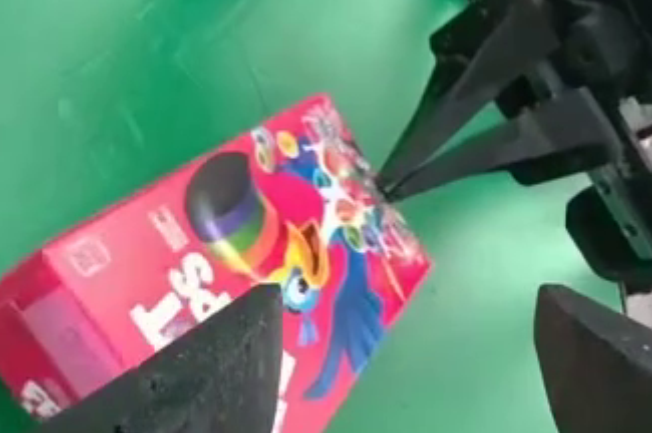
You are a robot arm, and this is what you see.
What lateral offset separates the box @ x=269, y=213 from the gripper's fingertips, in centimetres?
About 3 cm to the left.

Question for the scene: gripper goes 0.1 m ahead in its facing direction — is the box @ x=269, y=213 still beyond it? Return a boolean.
False

